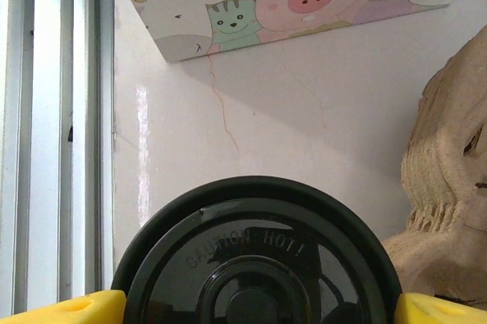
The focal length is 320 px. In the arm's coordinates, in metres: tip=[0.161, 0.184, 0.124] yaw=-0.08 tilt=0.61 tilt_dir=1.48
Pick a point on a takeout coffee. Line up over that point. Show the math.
Takeout coffee: pixel (254, 274)
Going straight down, the gripper lands at: (261, 307)
Gap right in the image ≈ -0.002 m
Gap up in the image ≈ 0.011 m
Image right, in the arm's axes = (cos(yaw), sin(yaw)) = (cos(-0.08), sin(-0.08)) = (0.997, -0.080)
Image up, in the arm's axes = (-sin(yaw), cos(yaw)) = (0.080, 0.997)
Move = gap right × image right + gap up × image up = -0.002 × (0.997, -0.080) + 0.011 × (0.080, 0.997) = (-0.001, 0.011) m
Target = tip + move = (0.161, 0.184) + (-0.001, 0.011) = (0.160, 0.195) m
Distance to move = √((-0.001)² + 0.011²) = 0.011 m
Lined up to begin with (within 0.02 m)? 0.011 < 0.02, so yes
